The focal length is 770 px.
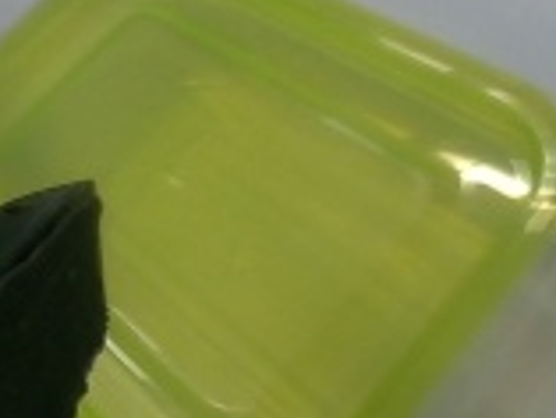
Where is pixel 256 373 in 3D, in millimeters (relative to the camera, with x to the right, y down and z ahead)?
(-5, 41, 192)

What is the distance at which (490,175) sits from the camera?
0.648 ft

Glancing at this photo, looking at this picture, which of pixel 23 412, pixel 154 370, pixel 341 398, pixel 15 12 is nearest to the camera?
pixel 23 412

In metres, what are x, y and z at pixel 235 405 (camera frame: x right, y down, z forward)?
(-0.010, 0.048, 0.190)

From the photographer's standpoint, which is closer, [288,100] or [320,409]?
[320,409]

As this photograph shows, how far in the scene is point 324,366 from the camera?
0.615 ft

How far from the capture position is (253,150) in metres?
0.227

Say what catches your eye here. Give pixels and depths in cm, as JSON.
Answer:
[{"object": "green-lidded container", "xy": [231, 246], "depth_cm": 21.4}]

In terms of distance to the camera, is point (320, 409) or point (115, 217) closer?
point (320, 409)

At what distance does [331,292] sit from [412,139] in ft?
0.160

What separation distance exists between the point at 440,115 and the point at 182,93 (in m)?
0.084

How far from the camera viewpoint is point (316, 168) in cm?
21.7

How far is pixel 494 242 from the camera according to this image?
18.7 cm

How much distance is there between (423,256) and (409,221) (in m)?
0.011

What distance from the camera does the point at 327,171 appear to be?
0.705 ft

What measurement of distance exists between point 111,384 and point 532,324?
10.8 cm

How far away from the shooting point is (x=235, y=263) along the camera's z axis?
21.0 cm

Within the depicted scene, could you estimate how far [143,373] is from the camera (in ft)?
0.665
